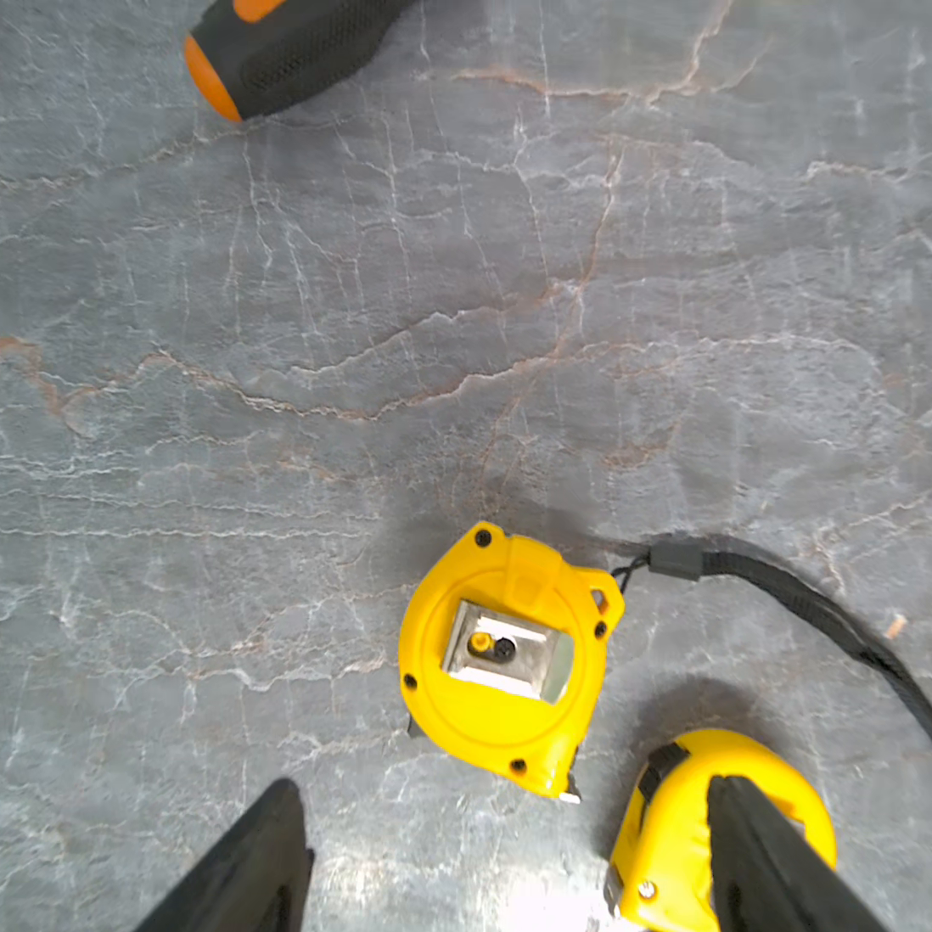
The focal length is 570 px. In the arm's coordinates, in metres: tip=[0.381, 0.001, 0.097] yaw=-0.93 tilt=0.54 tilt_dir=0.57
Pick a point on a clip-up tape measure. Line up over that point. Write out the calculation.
Clip-up tape measure: pixel (505, 656)
Spot straight below the gripper: (489, 708)
Gap right in the picture ≈ 0.004 m
Gap up in the picture ≈ 0.014 m
Picture right, in the arm's axes = (cos(yaw), sin(yaw)) = (cos(-0.93), sin(-0.93)) = (0.598, -0.802)
Picture up, in the arm's axes = (-sin(yaw), cos(yaw)) = (0.802, 0.598)
Move = gap right * picture right + gap up * picture up = 0.004 * (0.598, -0.802) + 0.014 * (0.802, 0.598) = (0.014, 0.005) m
Goal = tip + move = (0.381, 0.001) + (0.014, 0.005) = (0.395, 0.006) m
Distance to move = sqrt(0.014^2 + 0.005^2) = 0.015 m
Already lined up (within 0.02 m)? 0.015 < 0.02, so yes
